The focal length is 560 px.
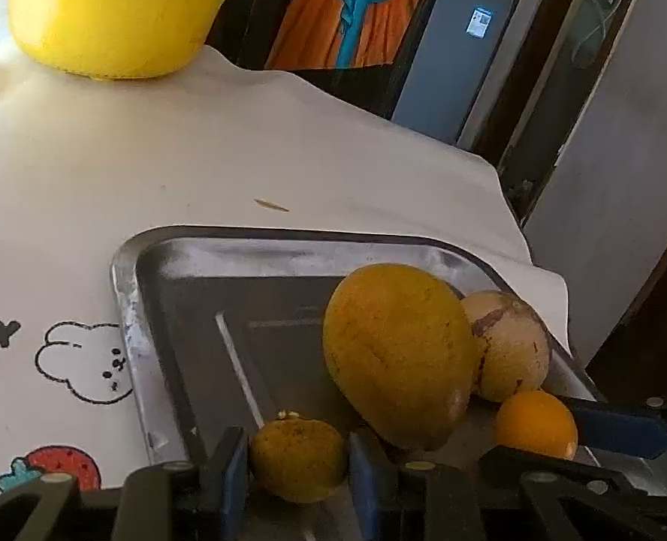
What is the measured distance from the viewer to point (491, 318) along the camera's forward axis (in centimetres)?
22.1

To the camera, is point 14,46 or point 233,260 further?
point 14,46

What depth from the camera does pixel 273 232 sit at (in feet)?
0.874

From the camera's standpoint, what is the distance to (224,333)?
0.216 meters

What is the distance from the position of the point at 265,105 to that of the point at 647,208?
97.2cm

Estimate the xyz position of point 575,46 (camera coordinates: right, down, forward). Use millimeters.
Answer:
(1000, -927, 2005)

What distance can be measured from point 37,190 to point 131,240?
7.5 centimetres

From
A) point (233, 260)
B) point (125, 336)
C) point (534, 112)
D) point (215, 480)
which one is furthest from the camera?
point (534, 112)

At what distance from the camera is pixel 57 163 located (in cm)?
28.1

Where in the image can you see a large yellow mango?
[398,354]

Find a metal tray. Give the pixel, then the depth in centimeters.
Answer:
(171,314), 21.2 centimeters

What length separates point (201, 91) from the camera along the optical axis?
0.435 m

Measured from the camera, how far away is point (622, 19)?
4.371 feet

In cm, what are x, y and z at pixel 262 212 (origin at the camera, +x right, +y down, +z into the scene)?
(-3.9, -3.2, 30.8)

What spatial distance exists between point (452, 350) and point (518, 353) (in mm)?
49

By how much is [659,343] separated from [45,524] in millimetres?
974

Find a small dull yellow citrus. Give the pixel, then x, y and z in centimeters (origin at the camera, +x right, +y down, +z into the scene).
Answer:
(297, 461), at (-0.9, 4.7, 13.2)

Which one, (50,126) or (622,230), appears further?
(622,230)

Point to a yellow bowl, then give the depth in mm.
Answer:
(113, 14), 338 mm

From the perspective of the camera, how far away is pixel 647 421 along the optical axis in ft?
0.575

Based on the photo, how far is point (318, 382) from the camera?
0.210 m

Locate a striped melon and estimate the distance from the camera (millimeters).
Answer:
[505,347], 214 millimeters
